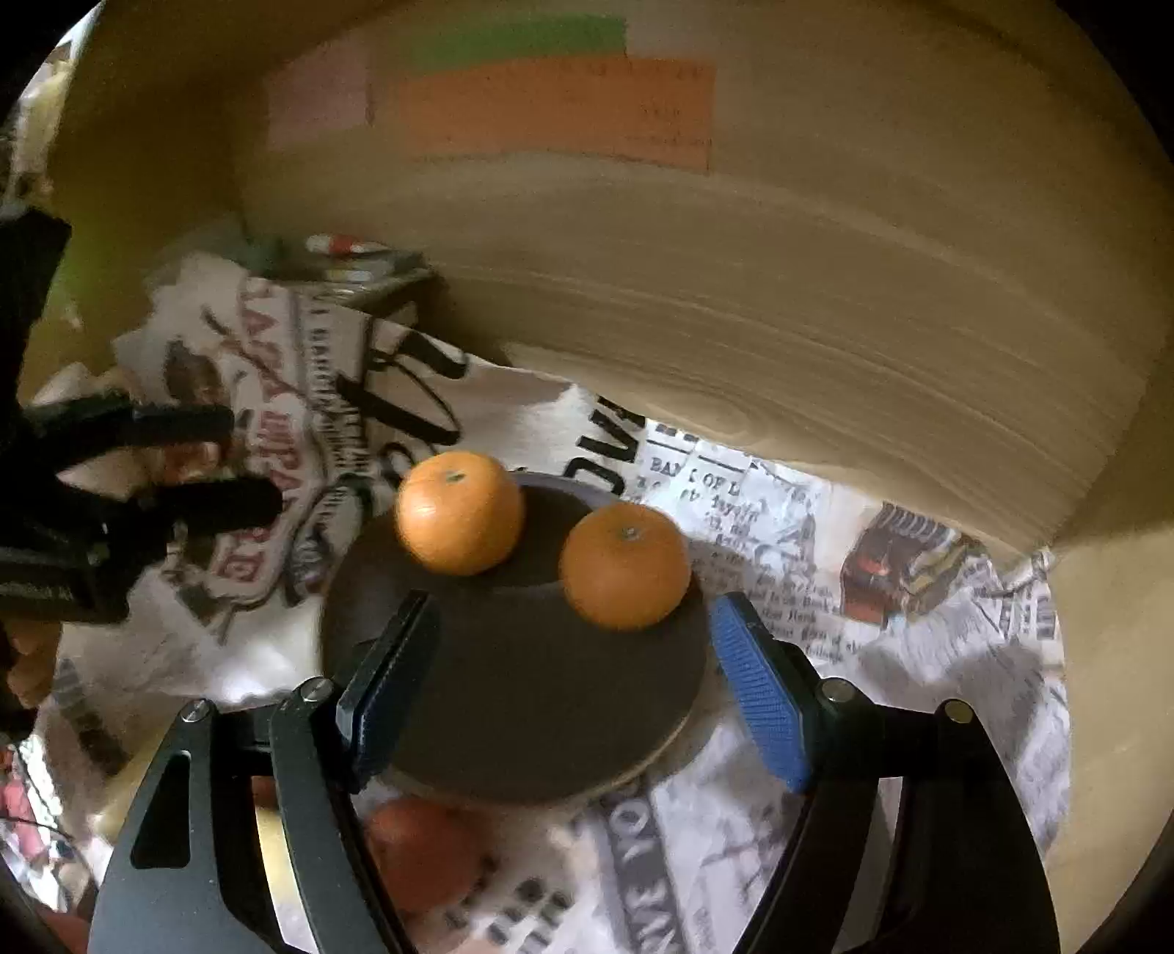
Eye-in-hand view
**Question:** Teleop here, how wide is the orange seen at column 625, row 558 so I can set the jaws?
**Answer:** 0.060 meters

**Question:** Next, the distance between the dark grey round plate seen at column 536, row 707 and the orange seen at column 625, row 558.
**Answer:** 0.079 meters

